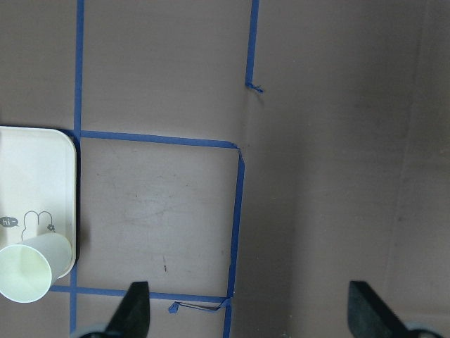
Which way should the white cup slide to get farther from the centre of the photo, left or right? Left.
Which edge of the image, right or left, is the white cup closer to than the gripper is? Left.
